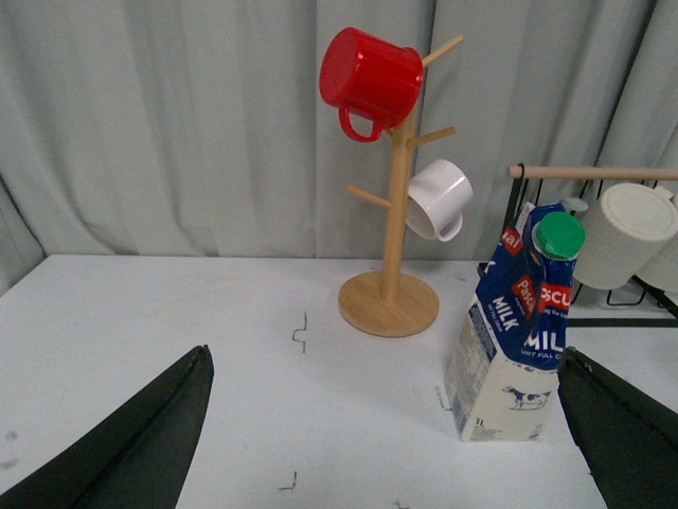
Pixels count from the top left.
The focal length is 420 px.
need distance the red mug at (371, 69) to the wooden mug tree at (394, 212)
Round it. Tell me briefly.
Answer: ~16 centimetres
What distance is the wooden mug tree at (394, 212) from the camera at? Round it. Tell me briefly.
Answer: Somewhere near 45 centimetres.
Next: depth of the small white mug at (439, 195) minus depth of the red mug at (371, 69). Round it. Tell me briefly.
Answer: The gap is 11 centimetres.
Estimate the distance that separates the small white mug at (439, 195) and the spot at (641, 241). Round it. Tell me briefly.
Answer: Approximately 20 centimetres.
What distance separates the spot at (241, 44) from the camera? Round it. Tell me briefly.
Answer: Roughly 44 centimetres from the viewpoint.
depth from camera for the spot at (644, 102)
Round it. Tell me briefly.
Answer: It's 47 centimetres away.
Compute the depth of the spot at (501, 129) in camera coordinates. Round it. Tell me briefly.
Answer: 50 centimetres.
